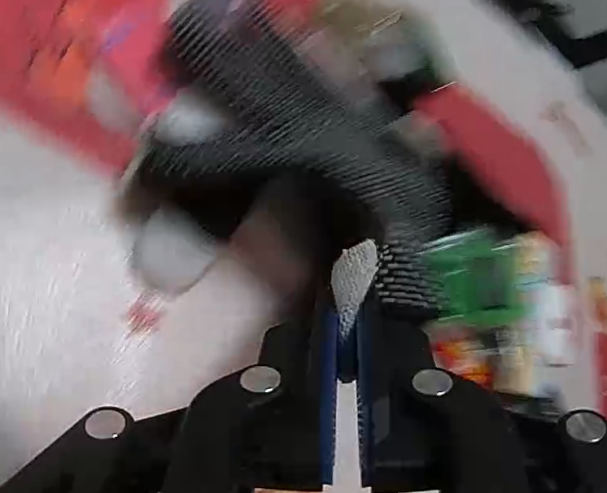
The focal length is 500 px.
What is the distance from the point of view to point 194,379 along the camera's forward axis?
0.16 meters

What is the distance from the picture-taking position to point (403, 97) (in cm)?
22.9

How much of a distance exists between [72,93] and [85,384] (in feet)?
0.34

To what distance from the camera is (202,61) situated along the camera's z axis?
0.17m

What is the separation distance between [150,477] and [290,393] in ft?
0.09

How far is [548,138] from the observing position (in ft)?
1.25

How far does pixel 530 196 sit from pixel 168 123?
26.3cm

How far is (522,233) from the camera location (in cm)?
23.3

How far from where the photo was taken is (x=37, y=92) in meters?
0.16

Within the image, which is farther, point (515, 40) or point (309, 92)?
point (515, 40)

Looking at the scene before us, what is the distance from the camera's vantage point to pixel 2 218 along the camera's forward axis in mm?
140

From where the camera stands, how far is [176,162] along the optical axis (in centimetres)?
15.6

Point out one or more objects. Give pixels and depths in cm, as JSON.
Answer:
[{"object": "black dotted plastic bag", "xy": [281, 102], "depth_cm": 18.2}]

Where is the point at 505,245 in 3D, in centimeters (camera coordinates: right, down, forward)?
(9.4, 0.2, 22.3)

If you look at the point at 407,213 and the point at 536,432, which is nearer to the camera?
the point at 536,432

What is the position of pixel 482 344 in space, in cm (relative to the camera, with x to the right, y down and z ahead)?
(8.0, 4.7, 21.6)

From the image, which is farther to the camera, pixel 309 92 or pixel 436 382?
pixel 309 92

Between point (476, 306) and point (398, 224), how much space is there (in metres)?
0.06
